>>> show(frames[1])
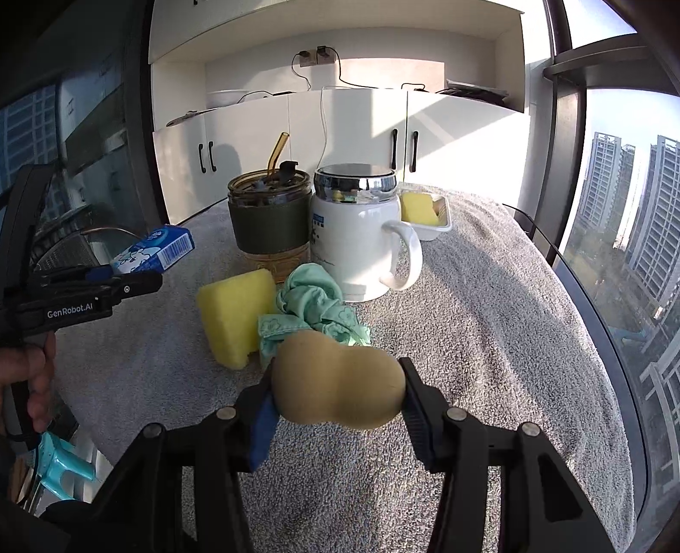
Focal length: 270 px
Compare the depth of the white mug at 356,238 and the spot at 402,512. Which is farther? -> The white mug at 356,238
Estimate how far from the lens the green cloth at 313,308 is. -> 17 cm
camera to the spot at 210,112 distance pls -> 80 cm
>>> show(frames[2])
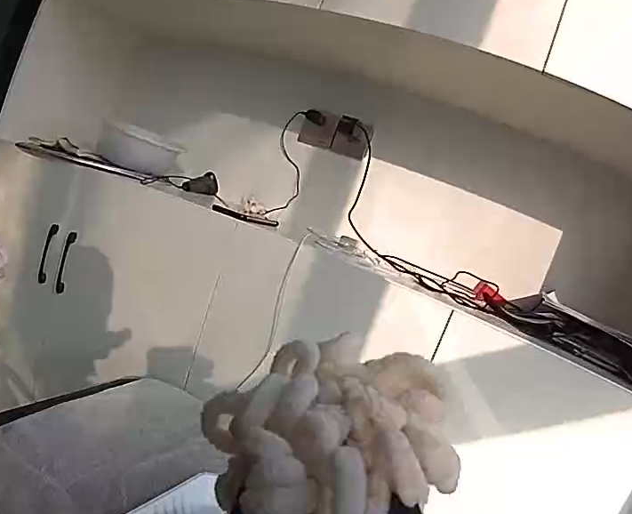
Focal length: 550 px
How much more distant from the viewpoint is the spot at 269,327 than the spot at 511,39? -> 12 cm
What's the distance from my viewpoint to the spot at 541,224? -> 114 cm
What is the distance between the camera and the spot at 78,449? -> 58 cm
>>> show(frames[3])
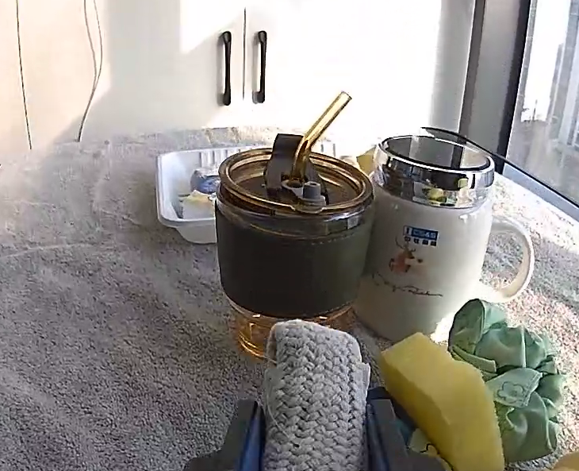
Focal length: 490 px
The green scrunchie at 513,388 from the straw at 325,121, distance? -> 17 cm
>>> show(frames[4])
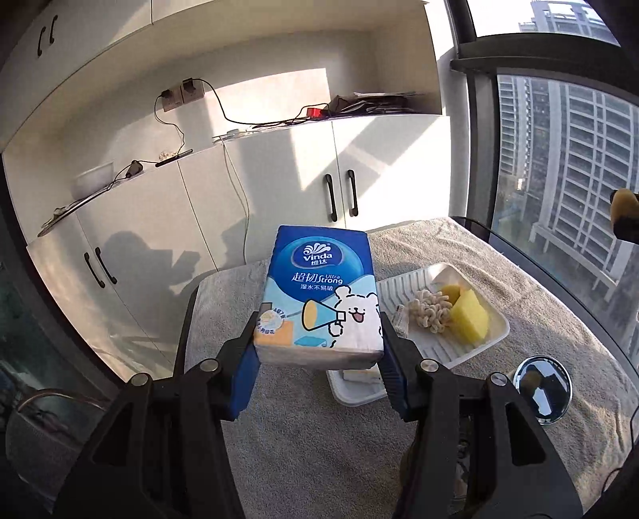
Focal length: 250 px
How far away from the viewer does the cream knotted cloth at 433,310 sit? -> 33 cm
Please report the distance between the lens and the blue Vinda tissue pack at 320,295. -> 10 cm
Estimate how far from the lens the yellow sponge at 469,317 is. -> 29 cm
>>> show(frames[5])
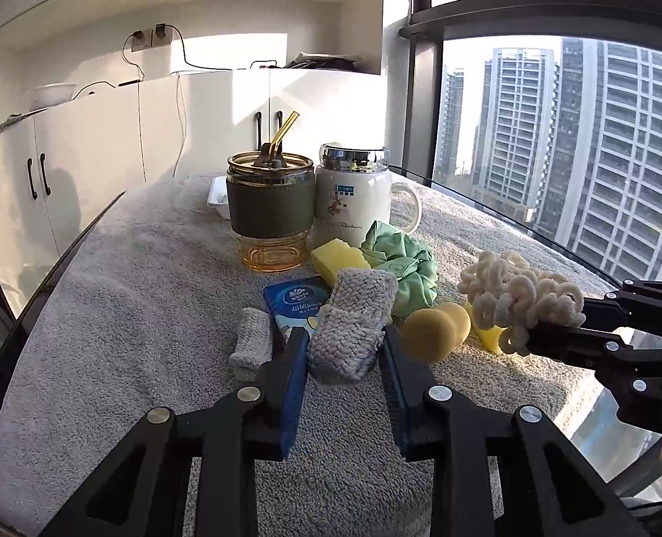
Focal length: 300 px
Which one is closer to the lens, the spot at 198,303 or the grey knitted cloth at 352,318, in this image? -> The grey knitted cloth at 352,318
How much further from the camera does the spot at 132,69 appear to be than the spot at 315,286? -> 58 cm
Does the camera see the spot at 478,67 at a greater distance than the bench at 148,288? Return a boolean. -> True
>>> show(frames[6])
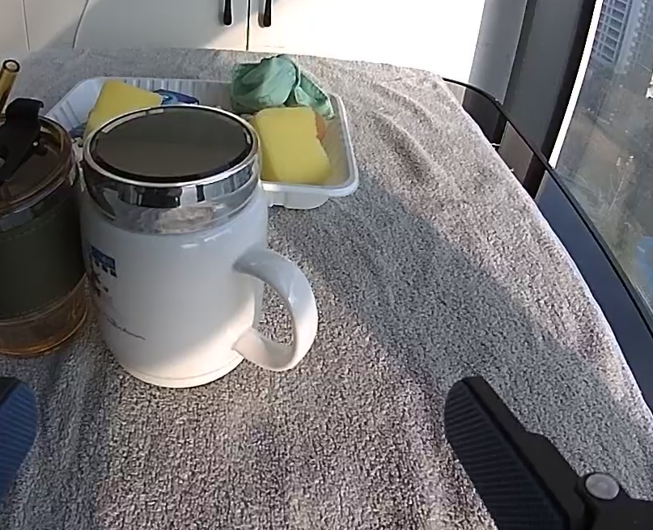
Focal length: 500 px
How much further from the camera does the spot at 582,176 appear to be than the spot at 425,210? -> 46 cm
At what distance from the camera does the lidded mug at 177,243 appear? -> 19 cm
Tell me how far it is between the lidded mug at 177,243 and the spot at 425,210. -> 26 cm
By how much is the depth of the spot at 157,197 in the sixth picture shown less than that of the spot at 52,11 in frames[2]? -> 100 cm
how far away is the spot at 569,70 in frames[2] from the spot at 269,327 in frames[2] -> 64 cm
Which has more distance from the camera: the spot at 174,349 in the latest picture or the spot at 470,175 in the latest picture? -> The spot at 470,175 in the latest picture
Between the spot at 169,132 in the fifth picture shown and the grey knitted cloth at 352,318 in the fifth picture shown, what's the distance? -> 84 cm
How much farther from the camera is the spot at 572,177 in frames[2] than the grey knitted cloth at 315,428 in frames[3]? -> 102 cm
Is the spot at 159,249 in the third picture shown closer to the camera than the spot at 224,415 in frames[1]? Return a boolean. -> False
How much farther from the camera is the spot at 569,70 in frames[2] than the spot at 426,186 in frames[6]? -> 31 cm
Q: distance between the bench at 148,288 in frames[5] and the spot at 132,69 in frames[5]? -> 115 cm
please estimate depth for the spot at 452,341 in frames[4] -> 31 cm
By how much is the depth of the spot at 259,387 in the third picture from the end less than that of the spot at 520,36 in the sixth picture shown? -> 41 cm
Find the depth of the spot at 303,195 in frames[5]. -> 28 cm
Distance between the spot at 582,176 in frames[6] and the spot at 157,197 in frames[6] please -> 90 cm
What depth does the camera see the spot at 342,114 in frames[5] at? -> 86 cm
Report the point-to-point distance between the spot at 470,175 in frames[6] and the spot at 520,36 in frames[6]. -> 43 cm
